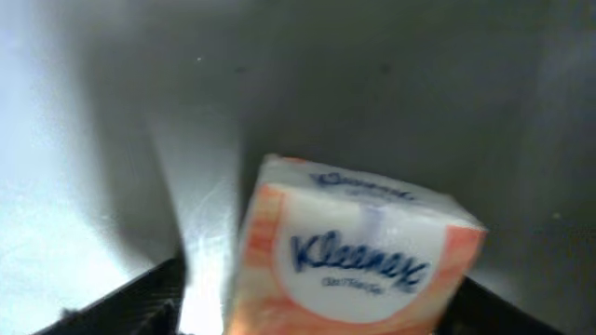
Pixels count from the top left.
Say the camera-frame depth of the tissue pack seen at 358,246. Approximately 6.3 centimetres.
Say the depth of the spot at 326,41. Approximately 7.3 centimetres.
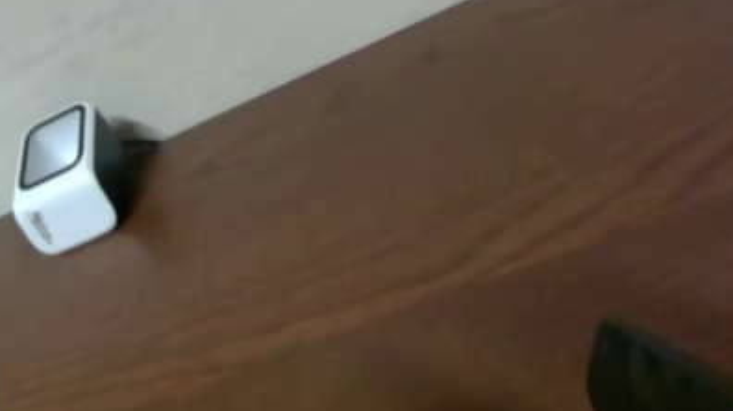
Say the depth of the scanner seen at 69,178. Approximately 47.7 centimetres.
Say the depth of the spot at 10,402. Approximately 38.5 centimetres.
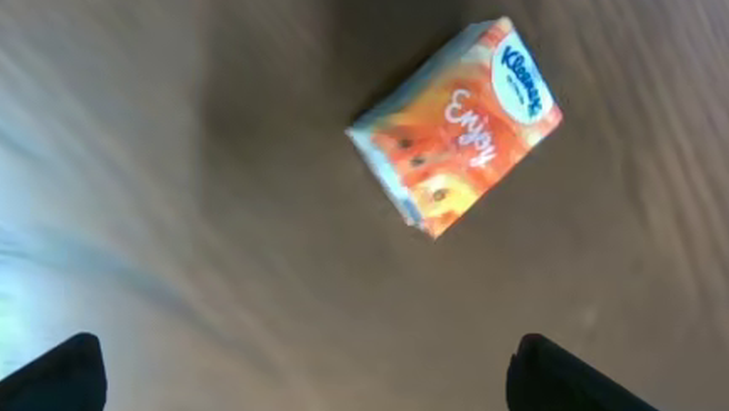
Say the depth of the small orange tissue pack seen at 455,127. Approximately 20.2 centimetres.
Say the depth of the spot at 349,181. Approximately 22.4 centimetres.
